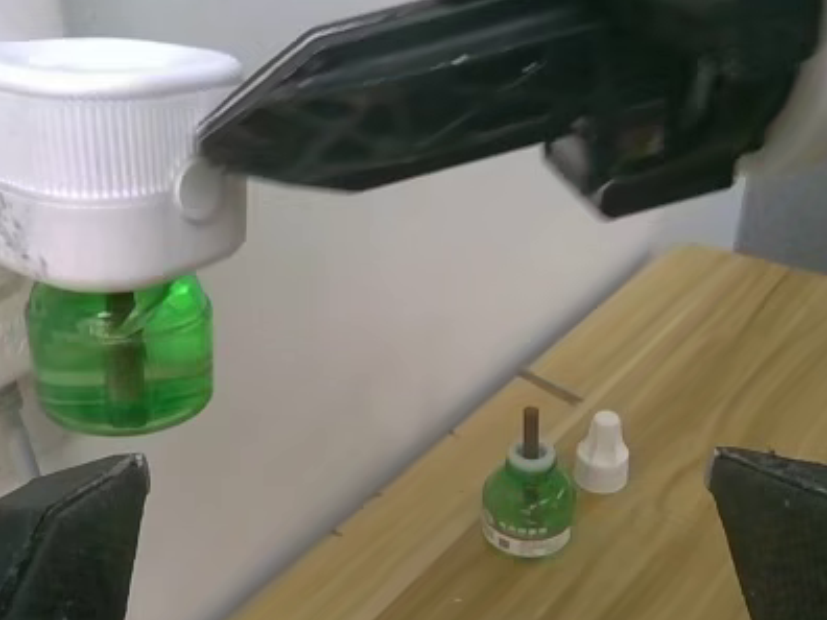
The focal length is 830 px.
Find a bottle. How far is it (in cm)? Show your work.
Position in the image: (527, 493)
Opposite edges: (487, 483), (573, 483)
Size in pixels = 573 - 487 = 86 px
Physical size ~ 4.3 cm
Distance = focal length * physical size / size in pixels = 830 * 4.3 / 86 = 41.5 cm
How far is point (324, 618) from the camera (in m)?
0.410
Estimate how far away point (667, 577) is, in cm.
40.2
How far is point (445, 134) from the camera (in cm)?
14.4
